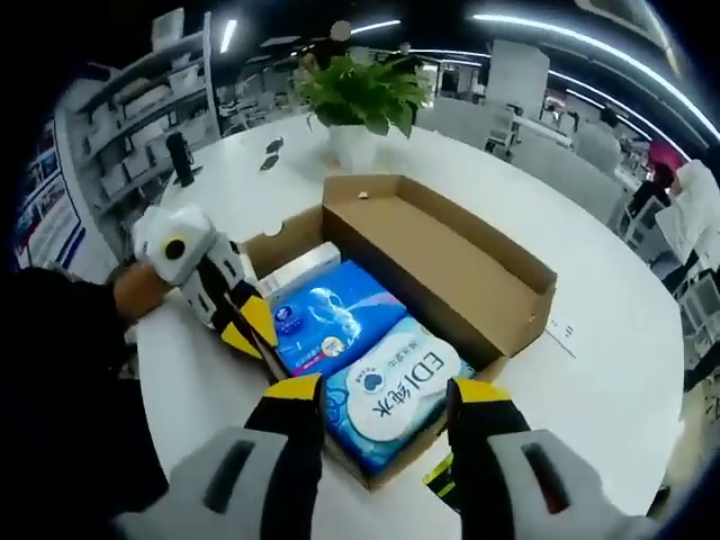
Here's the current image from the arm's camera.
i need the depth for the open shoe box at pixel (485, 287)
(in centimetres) 25 centimetres
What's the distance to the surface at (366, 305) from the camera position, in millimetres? 245 millimetres
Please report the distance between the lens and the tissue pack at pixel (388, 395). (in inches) 7 inches
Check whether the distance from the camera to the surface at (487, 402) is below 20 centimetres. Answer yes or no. Yes
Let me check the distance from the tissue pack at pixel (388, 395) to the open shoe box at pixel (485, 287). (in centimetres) 16 centimetres
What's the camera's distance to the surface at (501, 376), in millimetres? 249 millimetres
